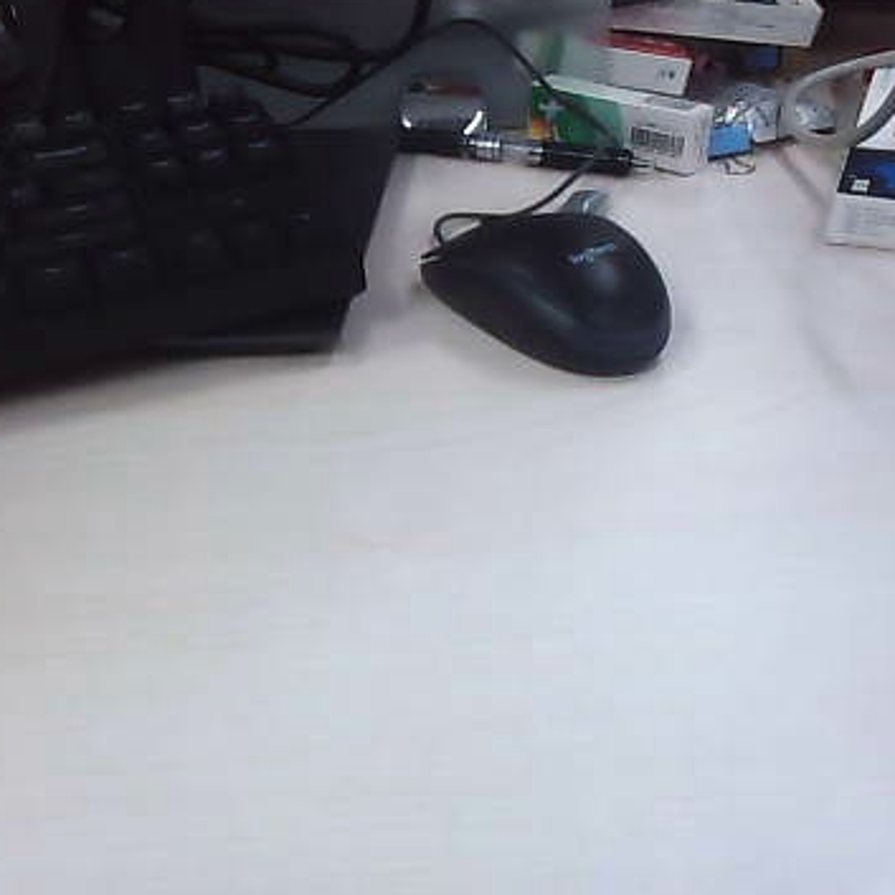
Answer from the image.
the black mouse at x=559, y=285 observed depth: 400 millimetres.
